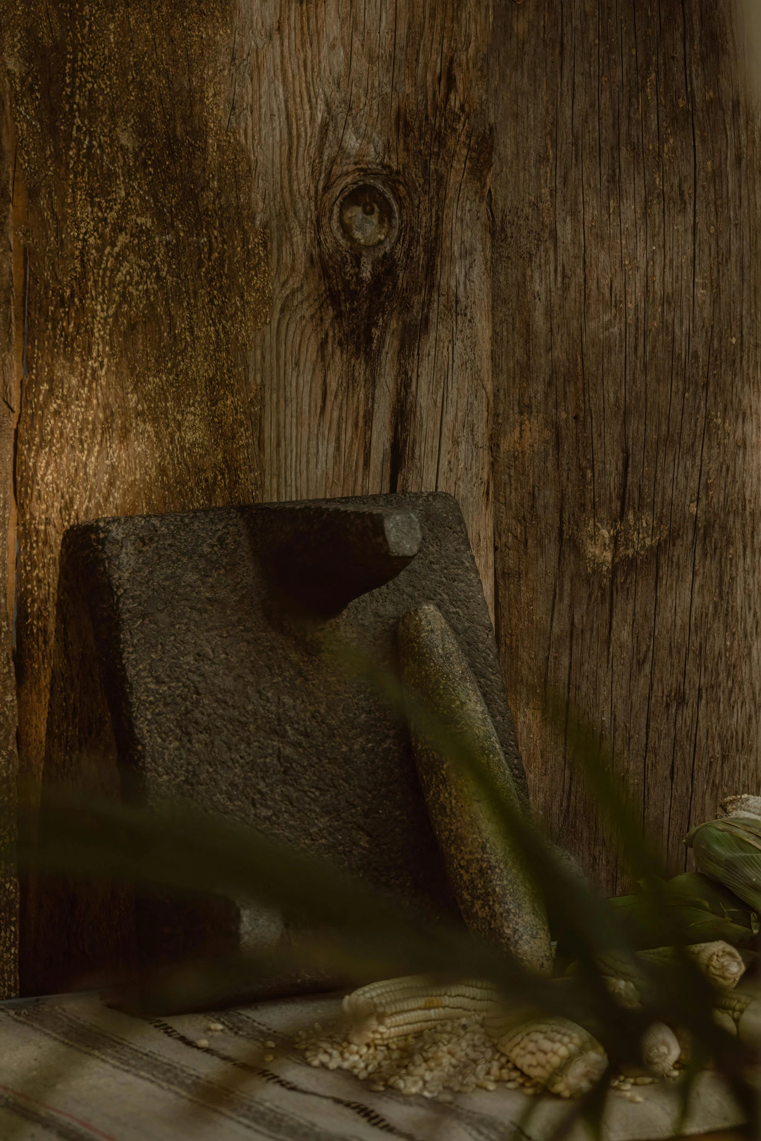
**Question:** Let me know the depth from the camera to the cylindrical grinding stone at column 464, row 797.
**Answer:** I'd estimate 39.8 inches.

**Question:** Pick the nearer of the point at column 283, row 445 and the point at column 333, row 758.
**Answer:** The point at column 333, row 758, I think.

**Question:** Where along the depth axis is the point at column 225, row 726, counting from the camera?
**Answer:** It's about 39.9 inches away.

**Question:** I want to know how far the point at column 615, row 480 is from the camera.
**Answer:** The point at column 615, row 480 sits about 53.4 inches away.

